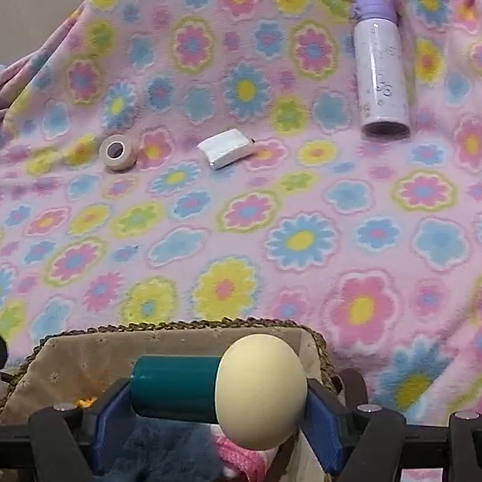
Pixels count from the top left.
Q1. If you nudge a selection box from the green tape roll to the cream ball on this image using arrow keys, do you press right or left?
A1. right

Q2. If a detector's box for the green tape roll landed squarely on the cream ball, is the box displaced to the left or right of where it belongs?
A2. right

